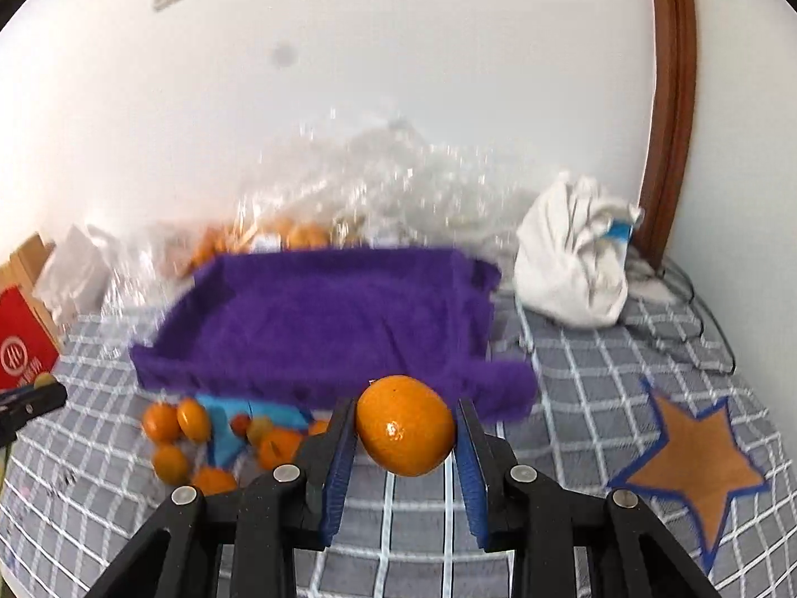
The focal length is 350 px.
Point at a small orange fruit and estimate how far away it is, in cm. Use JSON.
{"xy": [405, 425], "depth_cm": 10.1}
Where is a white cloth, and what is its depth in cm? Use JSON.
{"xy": [570, 269], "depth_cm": 31.3}
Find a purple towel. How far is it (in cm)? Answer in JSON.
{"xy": [303, 327], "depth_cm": 36.3}
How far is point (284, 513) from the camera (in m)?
0.064
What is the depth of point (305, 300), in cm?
39.8
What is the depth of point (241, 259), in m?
0.432
